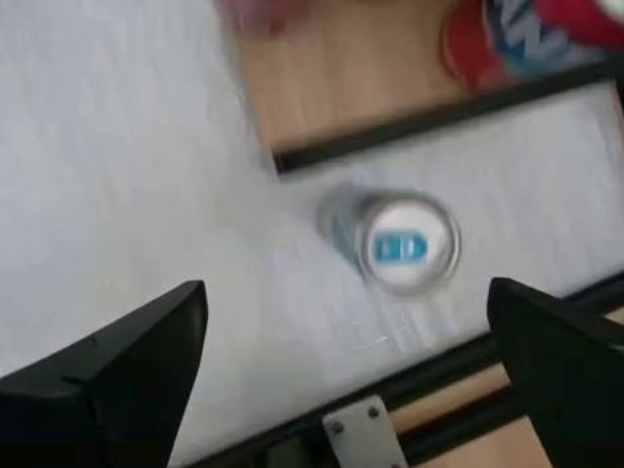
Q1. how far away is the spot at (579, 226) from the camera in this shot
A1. 35.9 cm

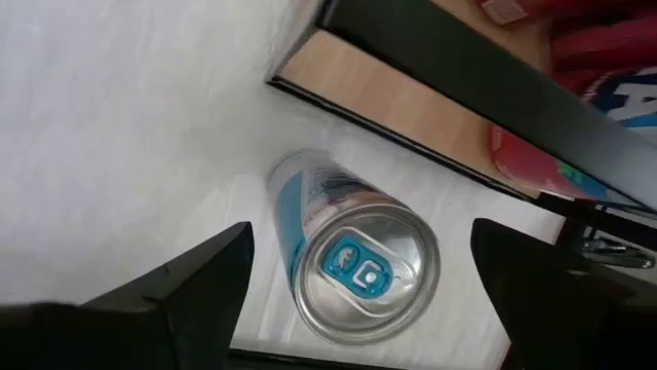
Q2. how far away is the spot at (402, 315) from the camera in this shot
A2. 11.8 cm

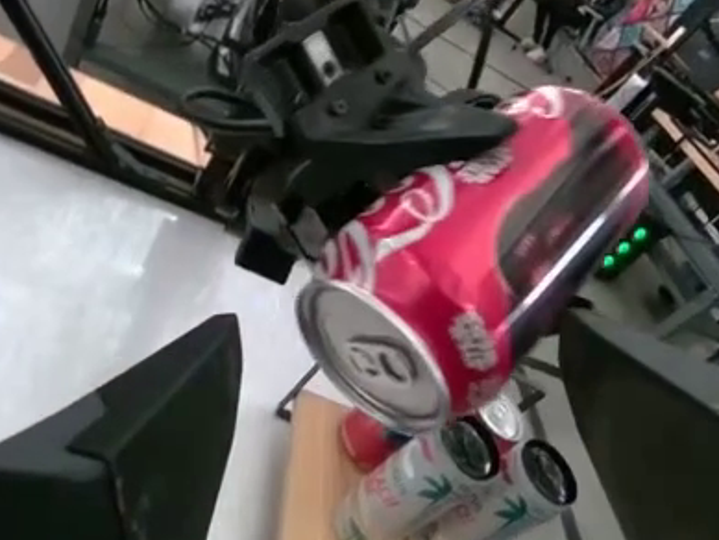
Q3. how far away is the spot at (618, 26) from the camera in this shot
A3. 438.9 cm

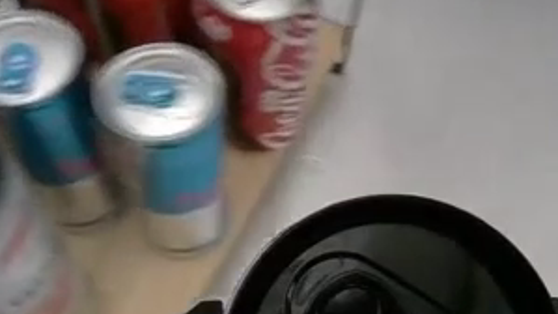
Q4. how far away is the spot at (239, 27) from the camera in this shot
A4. 32.1 cm

